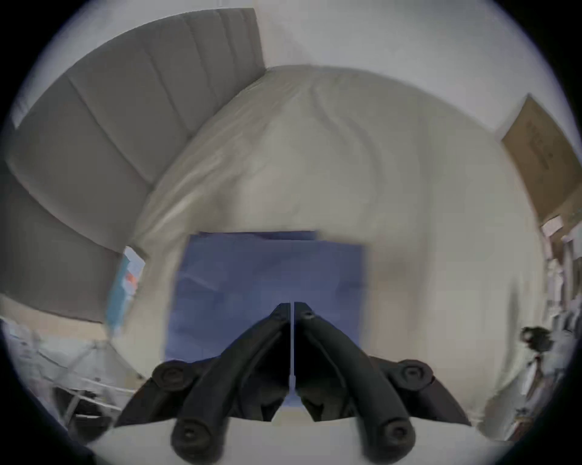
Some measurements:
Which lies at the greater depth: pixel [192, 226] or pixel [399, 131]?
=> It's pixel [399, 131].
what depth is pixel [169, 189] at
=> 28.1 cm or so.
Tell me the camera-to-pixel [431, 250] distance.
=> Depth: 21.4 cm.
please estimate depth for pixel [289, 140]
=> About 30.9 cm from the camera.
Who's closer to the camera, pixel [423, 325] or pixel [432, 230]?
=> It looks like pixel [423, 325] is nearer.
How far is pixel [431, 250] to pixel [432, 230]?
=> Just about 3.6 cm.
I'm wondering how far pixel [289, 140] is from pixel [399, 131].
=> That's roughly 27.7 cm.
